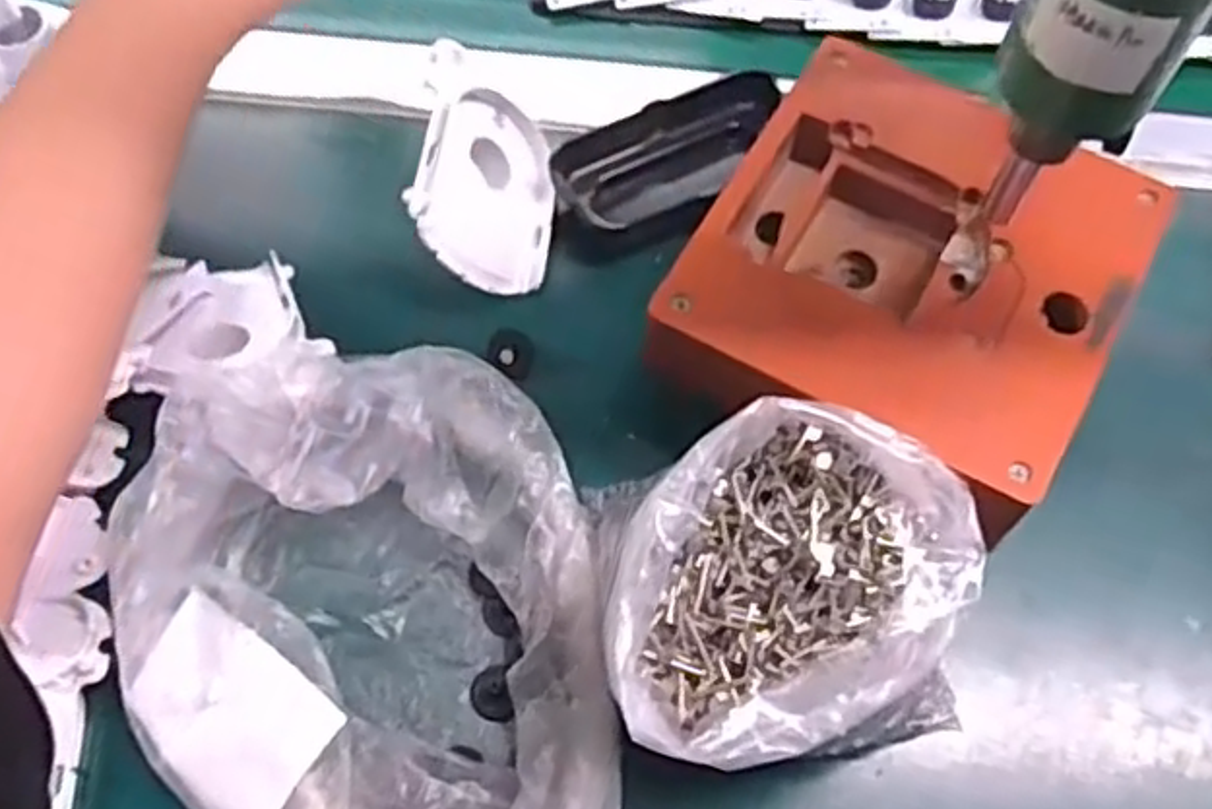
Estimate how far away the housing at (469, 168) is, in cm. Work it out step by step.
Edges: (439, 40), (528, 294)
Real size ≈ 11.4 cm
Size in the image = √((528 − 439)² + (294 − 40)²) = 269 px
Focal length ≈ 1100 px
Depth = focal length × real size ÷ size in the image = 1100 × 11.4 ÷ 269 = 46.6 cm
